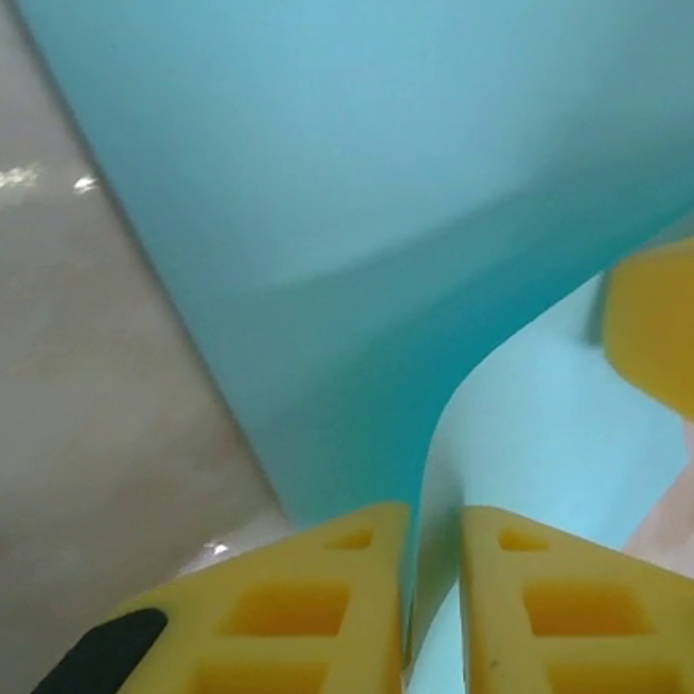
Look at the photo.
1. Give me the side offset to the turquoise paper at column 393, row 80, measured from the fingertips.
left by 0.007 metres
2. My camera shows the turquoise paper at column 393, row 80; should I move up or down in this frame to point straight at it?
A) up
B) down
A)
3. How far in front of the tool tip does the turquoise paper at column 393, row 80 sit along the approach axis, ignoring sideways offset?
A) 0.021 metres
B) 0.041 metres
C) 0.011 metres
B)
